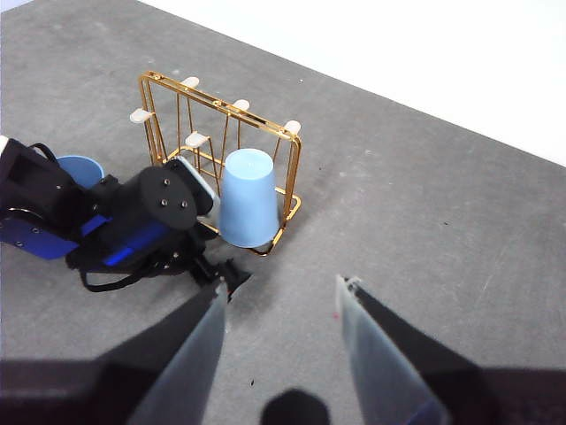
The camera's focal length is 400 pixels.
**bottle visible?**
No

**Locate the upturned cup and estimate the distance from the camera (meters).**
(247, 209), 0.470 m

